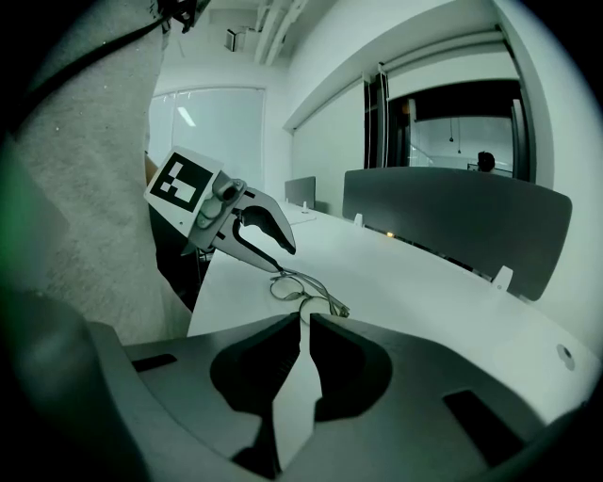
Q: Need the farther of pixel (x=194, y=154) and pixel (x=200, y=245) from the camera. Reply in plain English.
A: Measured from the camera, the farther of pixel (x=194, y=154) and pixel (x=200, y=245) is pixel (x=200, y=245).
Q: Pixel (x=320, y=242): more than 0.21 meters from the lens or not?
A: Yep.
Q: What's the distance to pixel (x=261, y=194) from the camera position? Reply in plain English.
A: From where the picture was taken, pixel (x=261, y=194) is about 0.19 meters away.
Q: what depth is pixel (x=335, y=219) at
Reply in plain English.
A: From the lens, pixel (x=335, y=219) is about 0.79 meters away.
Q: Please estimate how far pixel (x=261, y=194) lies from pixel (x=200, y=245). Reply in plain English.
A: The segment joining pixel (x=261, y=194) and pixel (x=200, y=245) has a length of 0.11 meters.
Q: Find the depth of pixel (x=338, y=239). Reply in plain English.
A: From the viewpoint of this photo, pixel (x=338, y=239) is 0.49 meters away.
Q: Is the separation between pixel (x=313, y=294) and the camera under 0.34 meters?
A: Yep.
